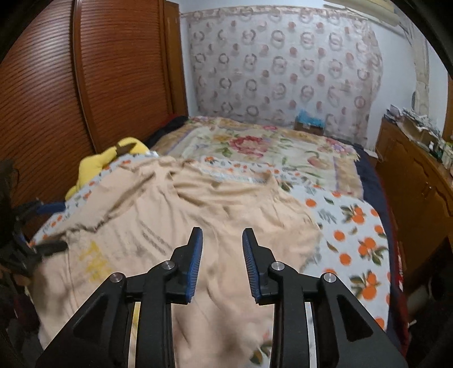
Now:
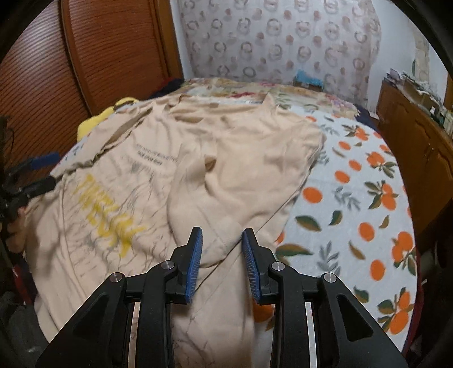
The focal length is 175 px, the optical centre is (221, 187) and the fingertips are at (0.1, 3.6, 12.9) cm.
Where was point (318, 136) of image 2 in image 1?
[316, 239]
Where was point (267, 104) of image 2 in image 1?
[270, 188]
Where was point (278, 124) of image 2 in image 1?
[279, 217]
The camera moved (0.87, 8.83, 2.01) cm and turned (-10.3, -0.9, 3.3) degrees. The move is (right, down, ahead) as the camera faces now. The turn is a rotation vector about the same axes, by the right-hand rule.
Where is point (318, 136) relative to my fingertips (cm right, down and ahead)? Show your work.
Same point in image 1: (316, 239)
Lens distortion: too large to triangulate
Depth by eye ≈ 18.8 cm
Right of the camera ≈ 12.2 cm
Down from the camera ≈ -6.4 cm
Offset = (right, down, depth) - fingertips = (12.2, -6.4, 18.8) - (0.1, 3.6, 12.9) = (12.1, -10.0, 5.9) cm
Between the fingers? no
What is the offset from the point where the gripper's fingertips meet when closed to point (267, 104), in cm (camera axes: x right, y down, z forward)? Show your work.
Same point in image 1: (270, 188)
Lens distortion: too large to triangulate
Depth by eye ≈ 27.5 cm
Right of the camera ≈ 8.1 cm
Down from the camera ≈ -14.7 cm
Offset = (right, down, depth) - fingertips = (8.1, -14.7, 27.5) - (0.1, 3.6, 12.9) = (8.0, -18.3, 14.6) cm
Between the fingers? no
